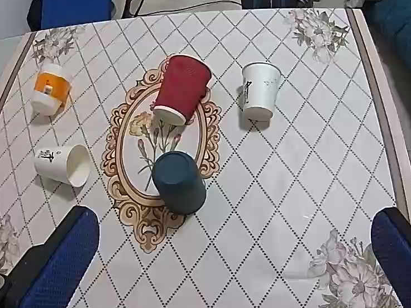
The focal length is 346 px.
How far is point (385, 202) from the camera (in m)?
0.516
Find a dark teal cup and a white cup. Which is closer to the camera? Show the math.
Dark teal cup: at (179, 181), depth: about 44.6 cm
White cup: at (260, 91), depth: about 58.3 cm
Comparison: 44.6 < 58.3
Answer: dark teal cup
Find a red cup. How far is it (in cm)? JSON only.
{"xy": [181, 89], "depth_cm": 58.2}
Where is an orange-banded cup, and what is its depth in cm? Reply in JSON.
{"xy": [51, 87], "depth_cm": 60.7}
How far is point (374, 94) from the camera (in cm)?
64.0
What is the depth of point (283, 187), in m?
0.543
